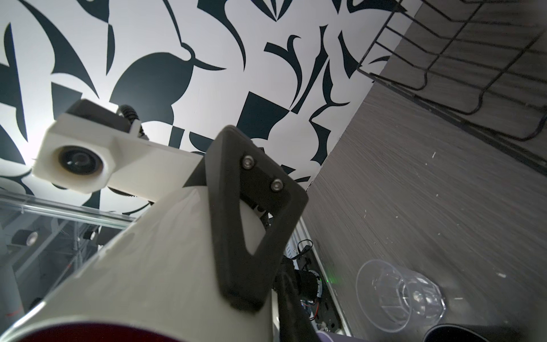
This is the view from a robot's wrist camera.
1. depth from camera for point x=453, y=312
26.0cm
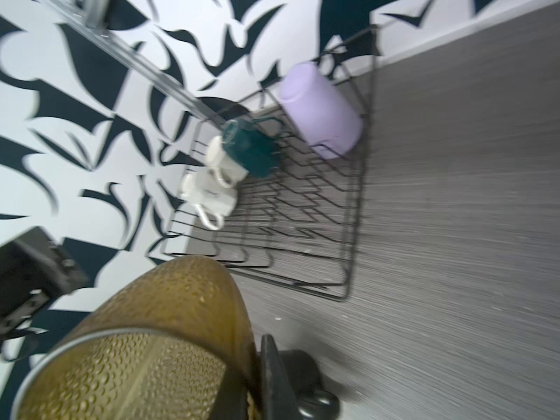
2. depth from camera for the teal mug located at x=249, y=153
43.9cm
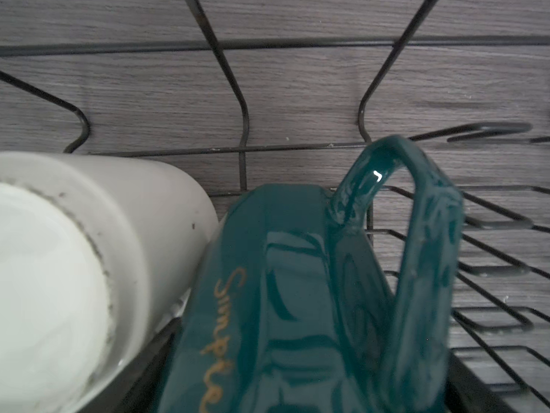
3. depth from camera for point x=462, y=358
18.2cm
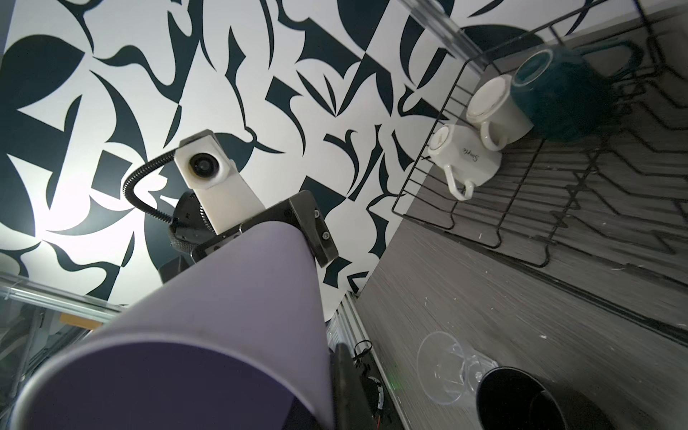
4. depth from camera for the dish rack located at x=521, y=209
39.5cm
